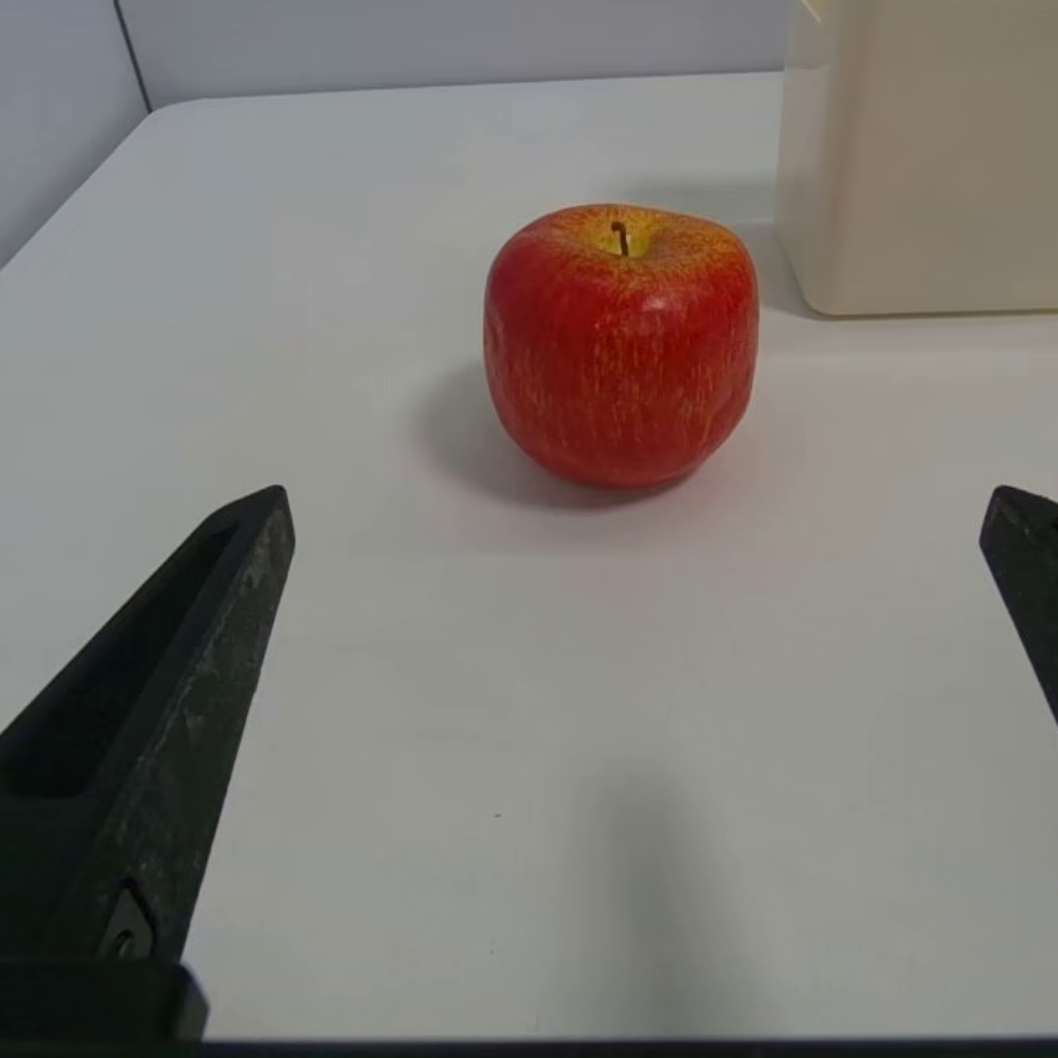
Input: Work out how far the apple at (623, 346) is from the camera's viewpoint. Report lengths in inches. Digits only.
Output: 8.9
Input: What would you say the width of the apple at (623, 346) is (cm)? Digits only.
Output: 7.1
